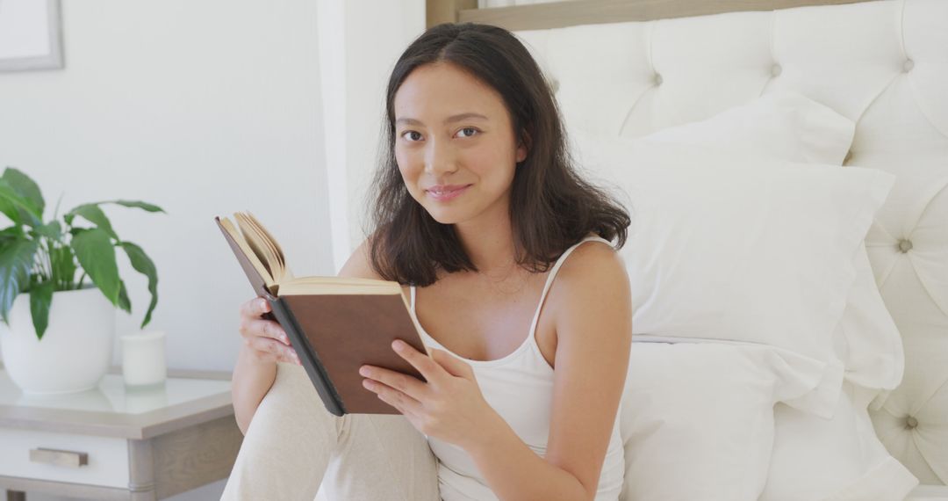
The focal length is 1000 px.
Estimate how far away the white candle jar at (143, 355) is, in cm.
197.4
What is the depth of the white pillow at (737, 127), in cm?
161.0
